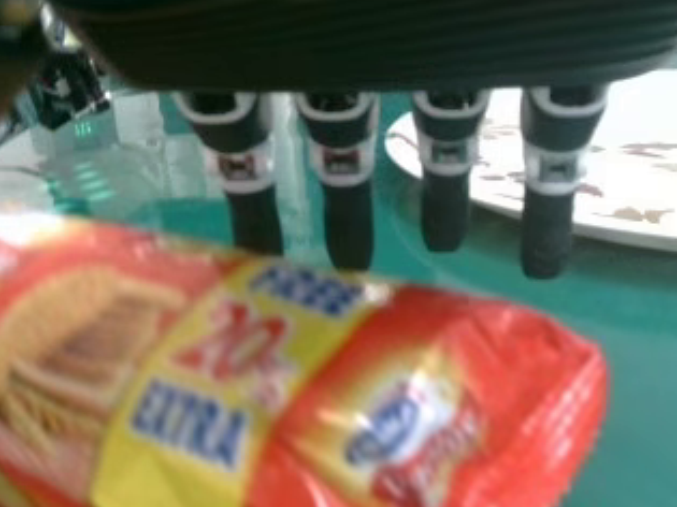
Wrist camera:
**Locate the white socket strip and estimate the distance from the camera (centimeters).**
The camera can't see the white socket strip from here.

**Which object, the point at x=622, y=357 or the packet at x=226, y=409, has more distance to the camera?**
I think the point at x=622, y=357.

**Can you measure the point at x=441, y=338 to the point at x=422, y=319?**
Estimated: 0.4cm.

